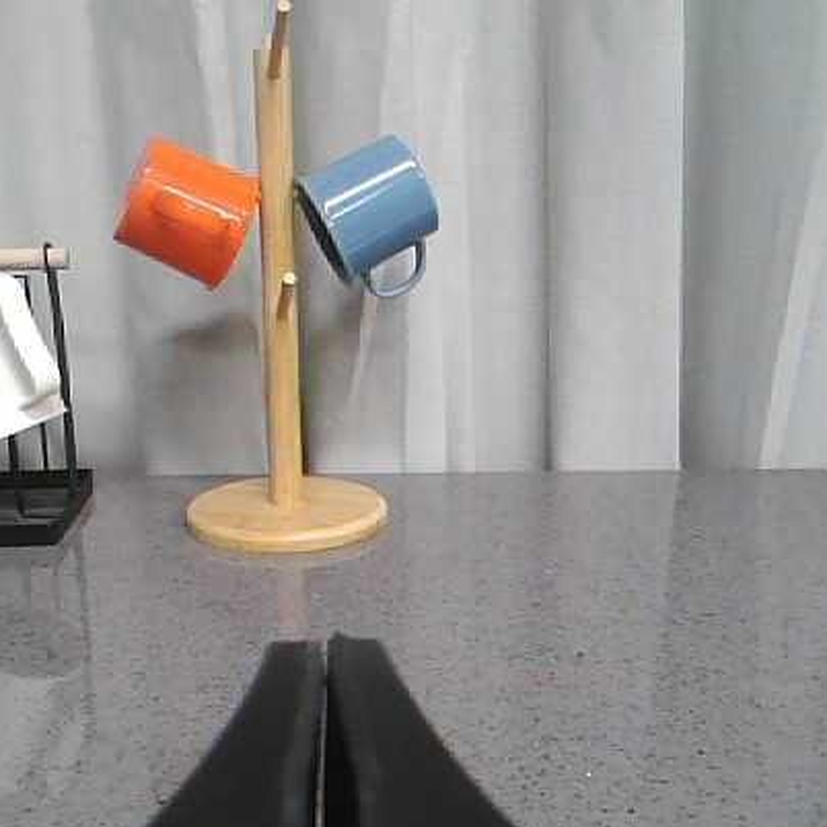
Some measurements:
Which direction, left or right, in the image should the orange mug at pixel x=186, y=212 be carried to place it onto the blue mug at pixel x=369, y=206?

Right.

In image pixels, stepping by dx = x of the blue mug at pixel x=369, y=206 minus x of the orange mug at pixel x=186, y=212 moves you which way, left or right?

Right.

